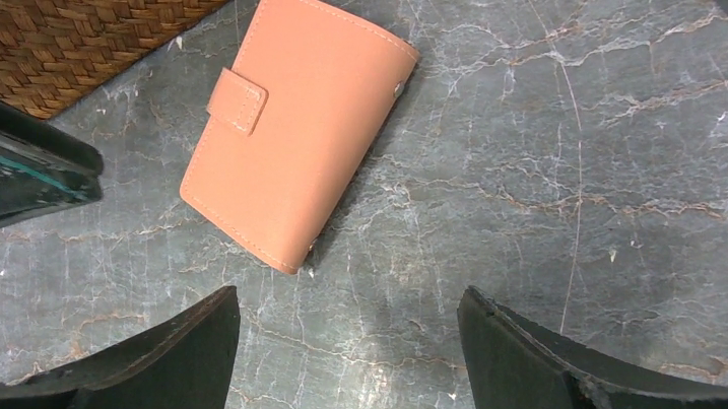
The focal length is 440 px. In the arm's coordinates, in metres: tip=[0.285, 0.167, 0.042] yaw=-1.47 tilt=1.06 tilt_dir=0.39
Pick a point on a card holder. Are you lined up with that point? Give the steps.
Card holder: pixel (306, 93)
Spot straight below the gripper: (387, 293)
Gap right in the picture ~ -0.025 m
Gap up in the picture ~ 0.082 m
Picture right, in the arm's axes = (cos(yaw), sin(yaw)) = (cos(-1.47), sin(-1.47)) = (0.101, -0.995)
Picture up, in the arm's axes = (-sin(yaw), cos(yaw)) = (0.995, 0.101)
Move = gap right * picture right + gap up * picture up = -0.025 * (0.101, -0.995) + 0.082 * (0.995, 0.101) = (0.079, 0.033) m
New position = tip + move = (0.285, 0.167) + (0.079, 0.033) = (0.364, 0.200) m
Length of the move = sqrt(0.079**2 + 0.033**2) = 0.086 m
Lined up (within 0.02 m)? 0.086 >= 0.02, so no
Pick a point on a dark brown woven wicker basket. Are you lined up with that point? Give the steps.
Dark brown woven wicker basket: pixel (37, 50)
Spot straight below the gripper: (387, 293)
Gap right in the picture ~ -0.186 m
Gap up in the picture ~ 0.132 m
Picture right, in the arm's axes = (cos(yaw), sin(yaw)) = (cos(-1.47), sin(-1.47)) = (0.101, -0.995)
Picture up, in the arm's axes = (-sin(yaw), cos(yaw)) = (0.995, 0.101)
Move = gap right * picture right + gap up * picture up = -0.186 * (0.101, -0.995) + 0.132 * (0.995, 0.101) = (0.113, 0.198) m
New position = tip + move = (0.285, 0.167) + (0.113, 0.198) = (0.398, 0.365) m
Length of the move = sqrt(0.113**2 + 0.198**2) = 0.228 m
Lined up (within 0.02 m)? 0.228 >= 0.02, so no
